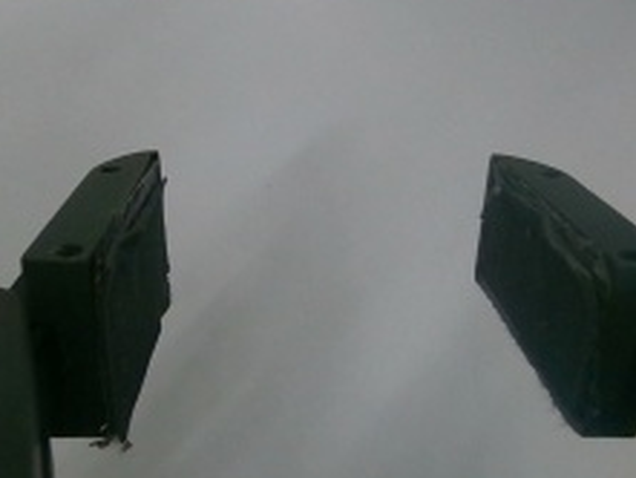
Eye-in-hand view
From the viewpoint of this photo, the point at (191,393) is 143 millimetres away.
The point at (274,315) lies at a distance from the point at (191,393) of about 26 millimetres.
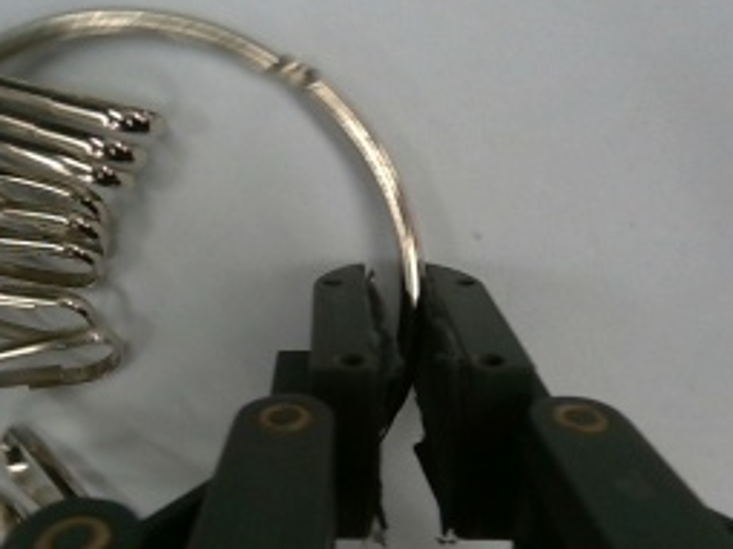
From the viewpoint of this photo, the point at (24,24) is 102 millimetres away.
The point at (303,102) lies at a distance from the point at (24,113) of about 45 millimetres.
